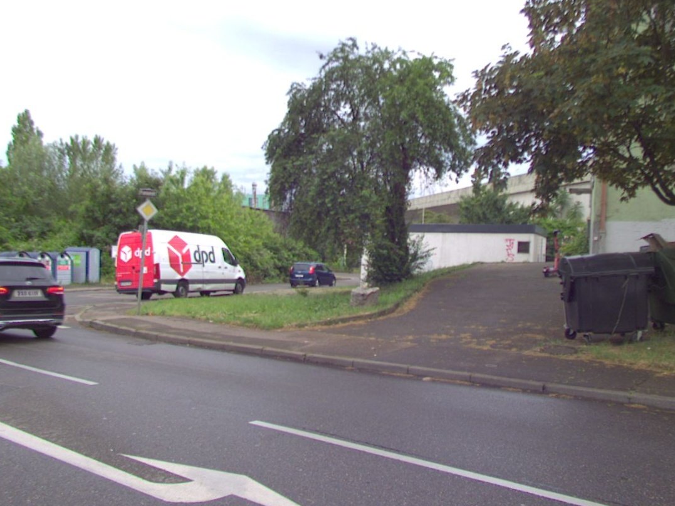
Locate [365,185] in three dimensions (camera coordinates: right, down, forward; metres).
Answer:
(0.73, -1.74, 16.48)

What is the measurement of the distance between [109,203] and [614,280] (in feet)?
111

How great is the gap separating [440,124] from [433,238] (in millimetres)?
18017

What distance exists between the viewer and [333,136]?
15997mm

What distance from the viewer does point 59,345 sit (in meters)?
11.8

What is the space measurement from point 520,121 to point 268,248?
39.6 metres

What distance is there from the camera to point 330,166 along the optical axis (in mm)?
16561

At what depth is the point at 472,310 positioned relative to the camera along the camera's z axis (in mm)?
13626

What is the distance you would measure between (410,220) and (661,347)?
32.9ft

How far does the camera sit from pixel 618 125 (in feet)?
27.3

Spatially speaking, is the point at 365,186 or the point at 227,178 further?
the point at 227,178

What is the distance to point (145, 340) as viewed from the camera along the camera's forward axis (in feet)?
42.0

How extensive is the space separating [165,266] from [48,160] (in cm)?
2615

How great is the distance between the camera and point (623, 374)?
8135 millimetres

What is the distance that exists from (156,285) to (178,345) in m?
11.1

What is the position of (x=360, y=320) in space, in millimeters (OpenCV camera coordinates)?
(477, 1416, 13375)

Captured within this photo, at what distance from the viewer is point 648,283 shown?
9.70 m

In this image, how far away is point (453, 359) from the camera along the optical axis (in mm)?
9463

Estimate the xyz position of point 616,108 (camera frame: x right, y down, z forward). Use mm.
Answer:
(3392, -1708, 7622)

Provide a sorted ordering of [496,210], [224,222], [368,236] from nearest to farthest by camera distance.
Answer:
[368,236]
[224,222]
[496,210]

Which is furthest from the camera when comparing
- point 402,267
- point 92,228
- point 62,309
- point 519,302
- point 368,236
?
point 92,228

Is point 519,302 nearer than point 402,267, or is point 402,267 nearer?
point 519,302

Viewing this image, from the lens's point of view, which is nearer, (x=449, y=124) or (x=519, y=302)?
(x=519, y=302)
